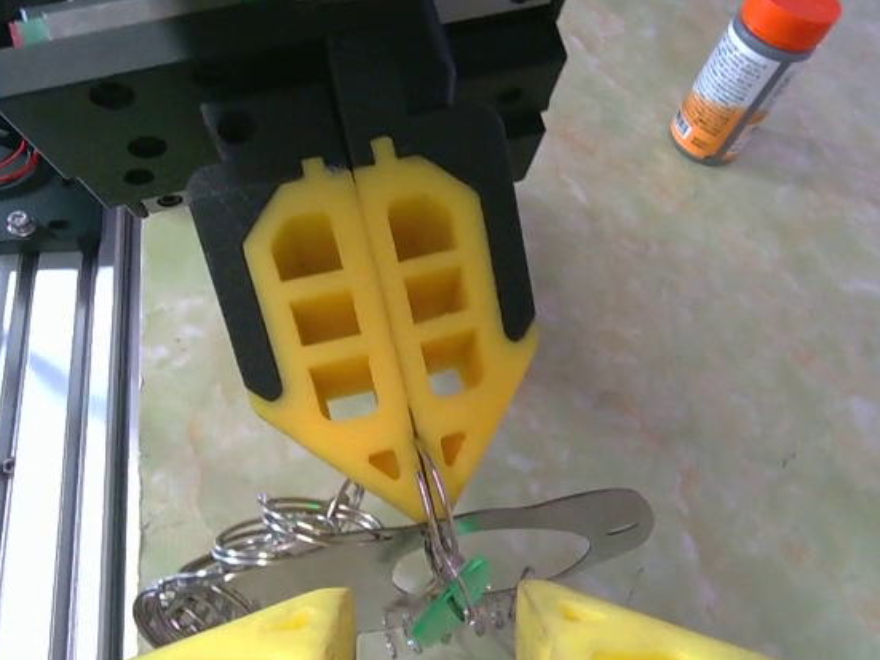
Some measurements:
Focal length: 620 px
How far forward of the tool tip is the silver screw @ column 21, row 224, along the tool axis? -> approx. 26 centimetres
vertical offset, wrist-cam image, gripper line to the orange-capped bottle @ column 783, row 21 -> up: 11 centimetres
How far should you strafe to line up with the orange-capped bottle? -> right: 20 centimetres
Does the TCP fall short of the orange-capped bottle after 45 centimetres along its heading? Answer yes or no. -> no
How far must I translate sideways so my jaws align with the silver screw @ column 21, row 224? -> left: 21 centimetres
